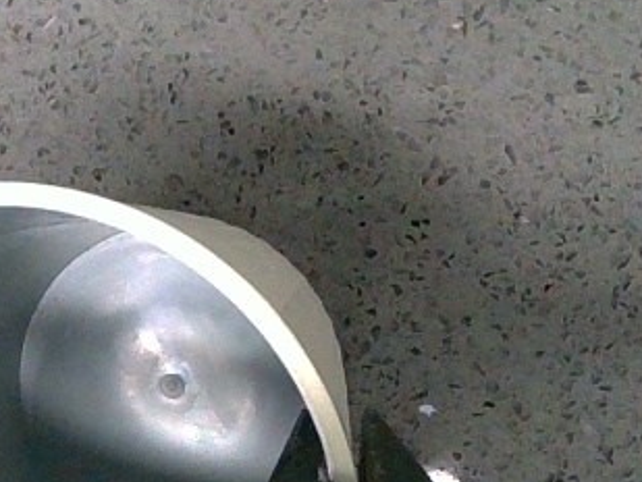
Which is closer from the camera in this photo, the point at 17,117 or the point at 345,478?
the point at 345,478

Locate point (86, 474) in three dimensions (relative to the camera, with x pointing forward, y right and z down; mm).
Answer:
(162, -47, 47)

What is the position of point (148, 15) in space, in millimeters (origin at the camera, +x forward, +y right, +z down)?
(187, -40, -52)

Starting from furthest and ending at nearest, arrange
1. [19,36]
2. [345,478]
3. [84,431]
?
[19,36]
[84,431]
[345,478]

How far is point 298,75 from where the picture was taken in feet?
0.613

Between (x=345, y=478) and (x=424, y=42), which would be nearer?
(x=345, y=478)

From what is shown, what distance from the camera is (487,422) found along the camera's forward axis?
0.184 meters

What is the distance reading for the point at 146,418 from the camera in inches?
6.74

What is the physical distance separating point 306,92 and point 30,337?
8.0 cm

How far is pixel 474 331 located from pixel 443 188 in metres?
0.032

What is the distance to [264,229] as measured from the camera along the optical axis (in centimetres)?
18.6

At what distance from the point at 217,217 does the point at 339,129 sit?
1.33 inches

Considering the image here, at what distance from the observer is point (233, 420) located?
0.172 meters

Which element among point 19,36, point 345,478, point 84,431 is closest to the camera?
point 345,478

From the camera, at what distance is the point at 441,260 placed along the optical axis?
7.30 inches

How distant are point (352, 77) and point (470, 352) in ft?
0.217

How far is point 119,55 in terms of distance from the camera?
0.187m

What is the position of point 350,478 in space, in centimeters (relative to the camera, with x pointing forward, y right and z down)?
(8.6, 0.3, 2.5)

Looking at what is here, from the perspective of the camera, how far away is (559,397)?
184 mm

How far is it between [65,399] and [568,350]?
108mm

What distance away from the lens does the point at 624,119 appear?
7.32 inches
